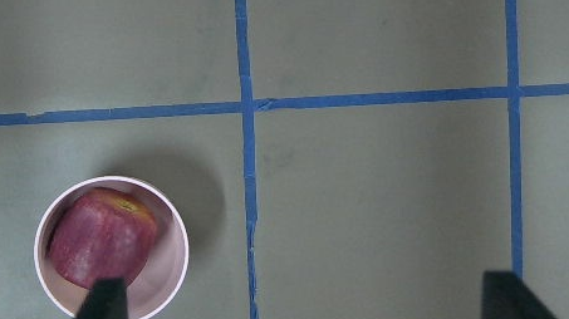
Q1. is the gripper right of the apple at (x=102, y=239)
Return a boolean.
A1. True

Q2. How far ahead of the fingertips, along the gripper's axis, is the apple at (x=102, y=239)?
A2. Looks like 29 centimeters.

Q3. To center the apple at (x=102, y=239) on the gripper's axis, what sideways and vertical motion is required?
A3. It's 14 centimeters left and 10 centimeters down.

